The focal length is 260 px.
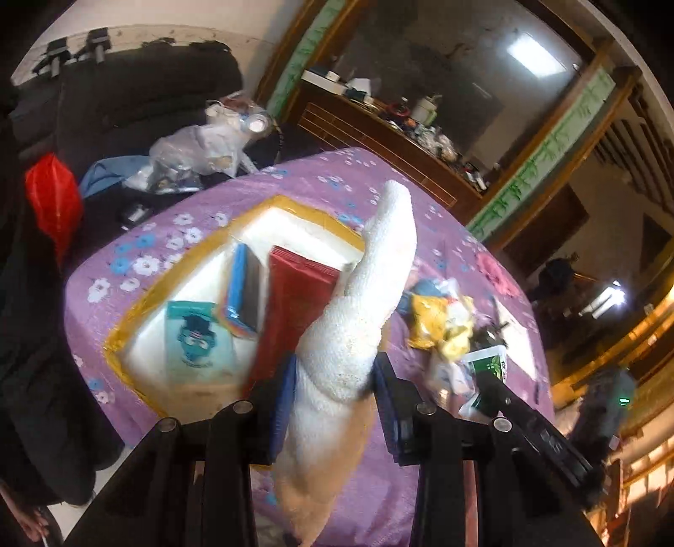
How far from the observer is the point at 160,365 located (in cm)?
16.0

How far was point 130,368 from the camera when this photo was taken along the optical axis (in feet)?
0.472

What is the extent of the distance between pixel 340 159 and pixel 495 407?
0.628 metres

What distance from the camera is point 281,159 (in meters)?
1.060

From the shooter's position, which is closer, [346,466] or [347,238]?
[346,466]

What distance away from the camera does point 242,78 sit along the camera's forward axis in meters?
0.966

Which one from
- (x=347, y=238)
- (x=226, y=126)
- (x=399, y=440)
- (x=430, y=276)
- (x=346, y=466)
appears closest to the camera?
(x=399, y=440)

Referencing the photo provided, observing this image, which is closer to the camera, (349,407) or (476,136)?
(349,407)

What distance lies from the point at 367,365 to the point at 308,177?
42.2cm

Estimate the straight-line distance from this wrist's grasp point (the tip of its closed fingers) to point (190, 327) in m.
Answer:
0.122

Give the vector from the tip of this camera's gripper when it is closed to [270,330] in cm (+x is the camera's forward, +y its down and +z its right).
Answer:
(8.3, 0.0, -5.3)

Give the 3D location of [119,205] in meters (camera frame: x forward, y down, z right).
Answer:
(0.569, -0.265, -0.668)

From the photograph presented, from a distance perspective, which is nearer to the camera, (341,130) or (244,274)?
(244,274)

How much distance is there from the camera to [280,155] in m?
1.070

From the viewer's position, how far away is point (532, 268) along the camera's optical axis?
12.001 feet

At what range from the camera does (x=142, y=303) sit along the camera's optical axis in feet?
0.496

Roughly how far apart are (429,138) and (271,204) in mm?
1171

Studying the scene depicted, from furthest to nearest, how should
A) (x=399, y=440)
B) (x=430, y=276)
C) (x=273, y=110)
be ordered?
1. (x=273, y=110)
2. (x=430, y=276)
3. (x=399, y=440)

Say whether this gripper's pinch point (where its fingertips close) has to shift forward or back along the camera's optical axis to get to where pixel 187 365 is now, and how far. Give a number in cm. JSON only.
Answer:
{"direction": "forward", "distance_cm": 3.1}

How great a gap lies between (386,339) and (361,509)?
0.205m

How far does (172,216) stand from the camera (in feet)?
0.836

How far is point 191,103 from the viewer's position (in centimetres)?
79.0

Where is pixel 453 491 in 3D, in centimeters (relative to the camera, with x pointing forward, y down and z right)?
(4.2, 4.7, 2.8)

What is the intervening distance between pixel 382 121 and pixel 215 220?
1.200 metres

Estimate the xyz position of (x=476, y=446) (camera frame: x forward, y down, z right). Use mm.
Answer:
(61, 49, 45)

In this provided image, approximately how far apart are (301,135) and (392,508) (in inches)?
60.25

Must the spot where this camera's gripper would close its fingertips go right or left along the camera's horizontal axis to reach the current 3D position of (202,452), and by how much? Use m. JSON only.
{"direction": "left", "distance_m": 0.040}
